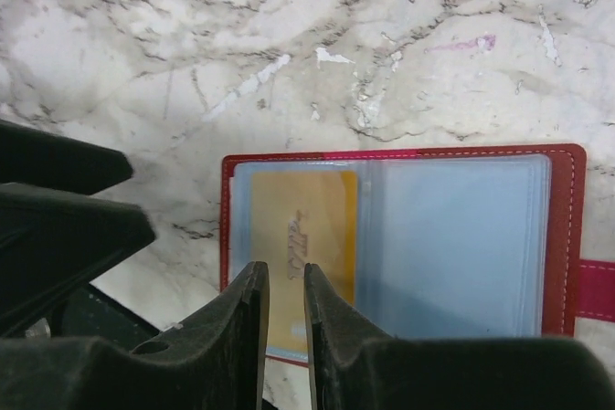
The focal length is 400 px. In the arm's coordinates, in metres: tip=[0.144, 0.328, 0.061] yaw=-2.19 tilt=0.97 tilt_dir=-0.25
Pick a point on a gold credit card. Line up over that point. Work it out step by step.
Gold credit card: at (302, 215)
Spot straight below the gripper: (332, 261)
Error right in the image ≈ -0.012 m
Error up in the image ≈ 0.022 m
Image right, in the arm's axes = (cos(yaw), sin(yaw)) = (cos(-2.19), sin(-2.19)) = (-0.580, -0.814)
Image up, in the arm's axes = (-sin(yaw), cos(yaw)) = (0.814, -0.580)
Move = error right × image right + error up × image up = -0.012 × (-0.580, -0.814) + 0.022 × (0.814, -0.580) = (0.025, -0.003) m
Goal = tip + move = (0.144, 0.328) + (0.025, -0.003) = (0.169, 0.325) m
Distance to move = √(0.025² + (-0.003)²) = 0.025 m
Already lined up (within 0.02 m)? 0.025 ≥ 0.02, so no
